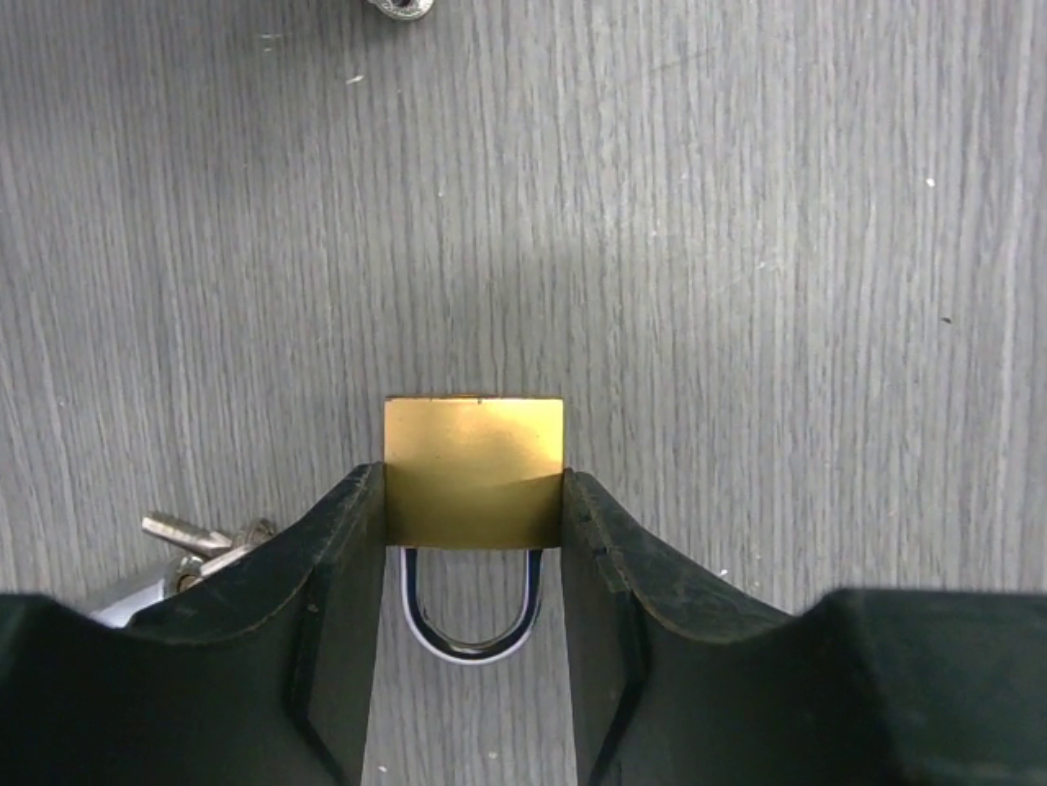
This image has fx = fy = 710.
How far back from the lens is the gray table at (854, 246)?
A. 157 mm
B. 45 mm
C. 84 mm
A
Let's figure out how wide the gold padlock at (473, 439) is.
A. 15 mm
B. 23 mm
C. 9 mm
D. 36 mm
D
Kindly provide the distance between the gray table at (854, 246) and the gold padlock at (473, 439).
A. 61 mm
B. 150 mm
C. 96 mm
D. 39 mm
C
